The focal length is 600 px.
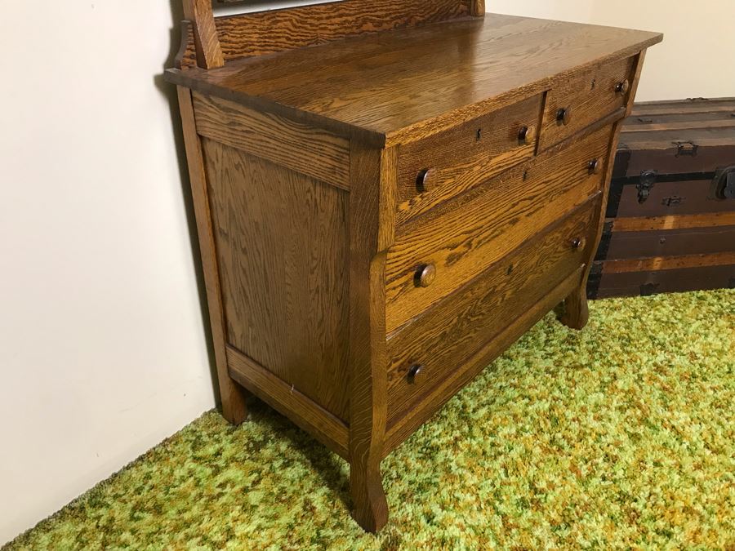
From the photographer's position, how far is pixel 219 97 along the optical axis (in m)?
1.15

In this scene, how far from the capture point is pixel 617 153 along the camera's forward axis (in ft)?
6.32

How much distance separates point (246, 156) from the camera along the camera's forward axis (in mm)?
1206

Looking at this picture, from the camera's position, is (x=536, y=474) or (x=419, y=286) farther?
(x=536, y=474)

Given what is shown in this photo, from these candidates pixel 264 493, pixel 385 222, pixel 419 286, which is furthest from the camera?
pixel 264 493

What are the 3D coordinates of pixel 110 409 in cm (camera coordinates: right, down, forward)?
(-62, 32, 145)

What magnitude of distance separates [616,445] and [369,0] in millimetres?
1329

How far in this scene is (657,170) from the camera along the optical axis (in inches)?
78.0

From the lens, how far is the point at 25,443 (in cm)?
130

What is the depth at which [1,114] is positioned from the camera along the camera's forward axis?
107 centimetres

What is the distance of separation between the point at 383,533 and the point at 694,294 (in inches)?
62.4

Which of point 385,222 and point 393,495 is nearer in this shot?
point 385,222

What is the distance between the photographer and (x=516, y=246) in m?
1.51

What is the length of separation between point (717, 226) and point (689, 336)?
43cm

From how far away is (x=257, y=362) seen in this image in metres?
1.48

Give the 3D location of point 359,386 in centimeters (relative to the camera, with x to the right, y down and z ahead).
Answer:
(-2, 22, 120)

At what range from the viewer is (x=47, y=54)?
3.59 ft

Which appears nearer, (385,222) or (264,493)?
(385,222)

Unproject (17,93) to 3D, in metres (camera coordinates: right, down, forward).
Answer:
(-0.63, -0.33, 1.08)

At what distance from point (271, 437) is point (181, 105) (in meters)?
0.88

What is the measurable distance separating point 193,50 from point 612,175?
1.37 metres

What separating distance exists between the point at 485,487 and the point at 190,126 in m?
1.09

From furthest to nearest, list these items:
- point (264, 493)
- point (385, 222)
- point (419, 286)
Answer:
1. point (264, 493)
2. point (419, 286)
3. point (385, 222)
